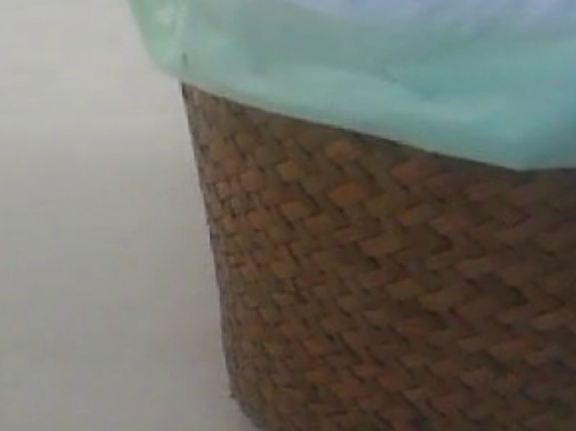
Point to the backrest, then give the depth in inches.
No backrest in view.
Find the wastebasket. Give the pixel, then the depth in inches.
(x=503, y=327), 8.5 inches
I'd like to know the distance between the point at (x=196, y=232) and the point at (x=92, y=52).
7.0 inches.
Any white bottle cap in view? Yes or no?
No.
